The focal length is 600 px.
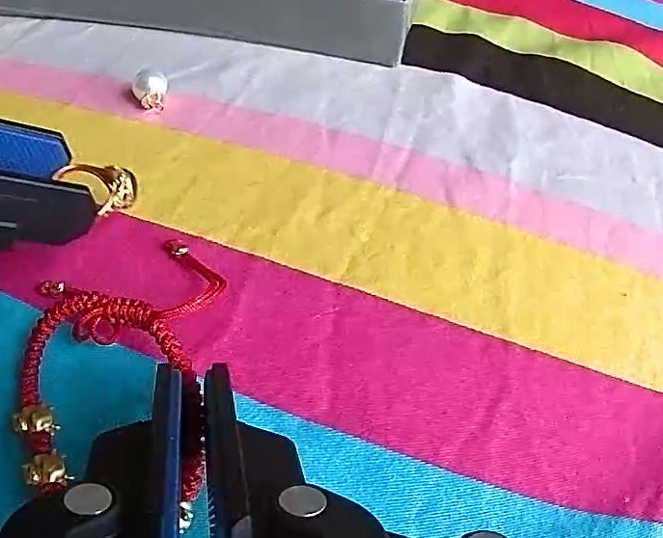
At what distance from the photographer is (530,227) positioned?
0.637ft

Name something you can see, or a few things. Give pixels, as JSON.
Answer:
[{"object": "red braided cord bracelet", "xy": [92, 328]}]

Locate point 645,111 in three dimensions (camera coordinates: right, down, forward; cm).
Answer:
(15.9, -7.2, 25.7)

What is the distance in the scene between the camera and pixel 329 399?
0.482 feet

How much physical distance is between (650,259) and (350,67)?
5.79 inches

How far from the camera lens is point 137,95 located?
0.214 meters

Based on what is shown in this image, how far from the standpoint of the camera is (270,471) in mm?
88

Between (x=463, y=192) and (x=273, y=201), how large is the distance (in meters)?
0.066

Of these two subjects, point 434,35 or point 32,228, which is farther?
point 434,35

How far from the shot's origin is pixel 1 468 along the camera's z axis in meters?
0.122

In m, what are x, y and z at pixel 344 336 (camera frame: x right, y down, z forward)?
(0.004, 0.018, 0.160)

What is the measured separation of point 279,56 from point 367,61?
0.039 meters

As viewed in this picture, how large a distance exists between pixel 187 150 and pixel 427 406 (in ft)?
0.395

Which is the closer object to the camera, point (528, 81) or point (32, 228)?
point (32, 228)

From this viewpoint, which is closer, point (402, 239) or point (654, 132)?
point (402, 239)

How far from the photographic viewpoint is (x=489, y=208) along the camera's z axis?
0.649 ft

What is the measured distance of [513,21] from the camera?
300 millimetres

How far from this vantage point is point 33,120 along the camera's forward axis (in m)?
0.209
